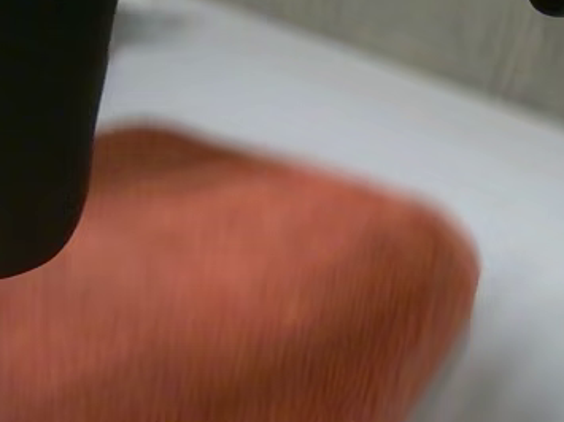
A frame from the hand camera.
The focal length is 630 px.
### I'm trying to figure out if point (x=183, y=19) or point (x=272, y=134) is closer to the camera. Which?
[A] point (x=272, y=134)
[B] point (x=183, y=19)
A

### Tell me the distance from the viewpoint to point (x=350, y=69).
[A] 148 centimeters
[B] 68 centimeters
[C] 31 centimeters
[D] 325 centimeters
B

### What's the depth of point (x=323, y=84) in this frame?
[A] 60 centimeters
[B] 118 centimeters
A

